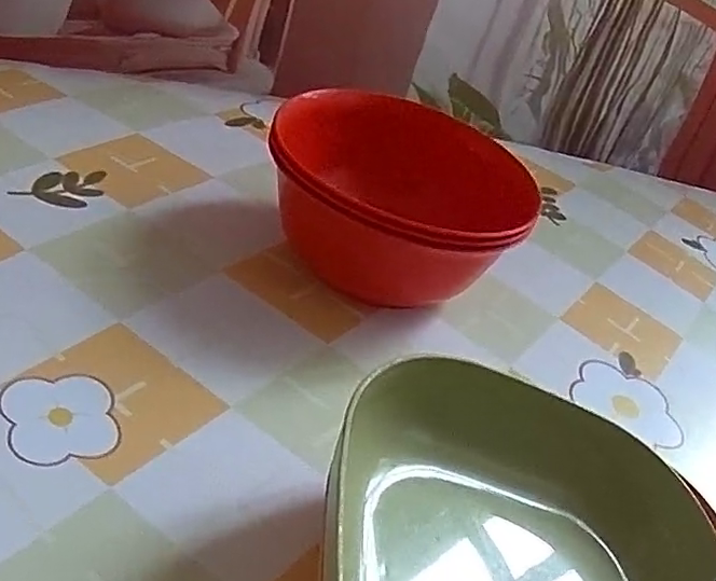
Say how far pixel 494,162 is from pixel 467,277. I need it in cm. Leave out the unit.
7.5
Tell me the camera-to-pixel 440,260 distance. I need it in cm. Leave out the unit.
31.3
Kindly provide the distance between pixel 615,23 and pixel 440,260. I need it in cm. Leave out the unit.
47.9
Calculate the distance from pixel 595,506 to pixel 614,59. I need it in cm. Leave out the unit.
56.3
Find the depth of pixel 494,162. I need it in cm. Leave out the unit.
37.9
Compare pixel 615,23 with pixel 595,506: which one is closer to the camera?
pixel 595,506
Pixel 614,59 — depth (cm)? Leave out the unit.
70.3
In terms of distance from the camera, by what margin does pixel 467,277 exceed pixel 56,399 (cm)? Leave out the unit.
7.8
